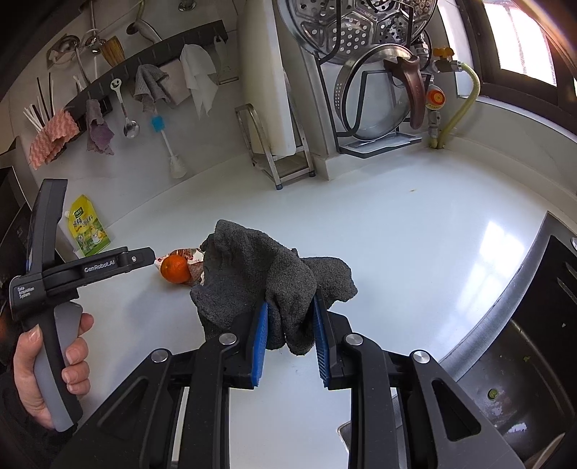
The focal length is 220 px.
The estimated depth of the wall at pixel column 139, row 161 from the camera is 454mm.
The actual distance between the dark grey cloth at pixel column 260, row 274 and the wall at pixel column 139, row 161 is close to 548mm.
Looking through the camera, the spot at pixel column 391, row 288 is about 189mm away.
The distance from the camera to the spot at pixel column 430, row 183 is 301mm.
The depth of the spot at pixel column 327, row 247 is 254mm.
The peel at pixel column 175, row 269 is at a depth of 247mm.
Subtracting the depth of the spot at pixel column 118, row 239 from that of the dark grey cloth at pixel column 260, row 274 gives -358mm.
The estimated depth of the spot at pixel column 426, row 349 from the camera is 135mm.
